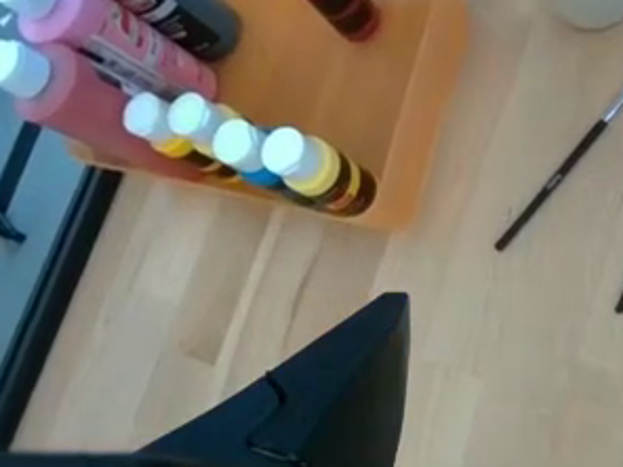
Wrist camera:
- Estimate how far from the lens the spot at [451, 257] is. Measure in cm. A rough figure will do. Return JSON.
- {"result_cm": 43}
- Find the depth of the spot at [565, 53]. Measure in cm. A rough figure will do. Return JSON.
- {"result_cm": 42}
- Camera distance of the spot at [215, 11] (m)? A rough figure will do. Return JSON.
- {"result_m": 0.53}
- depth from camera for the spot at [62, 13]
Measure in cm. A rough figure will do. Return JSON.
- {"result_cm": 44}
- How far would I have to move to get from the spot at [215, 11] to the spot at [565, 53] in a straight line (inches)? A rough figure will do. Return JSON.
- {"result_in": 10}
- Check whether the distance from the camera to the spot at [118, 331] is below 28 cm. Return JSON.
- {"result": false}
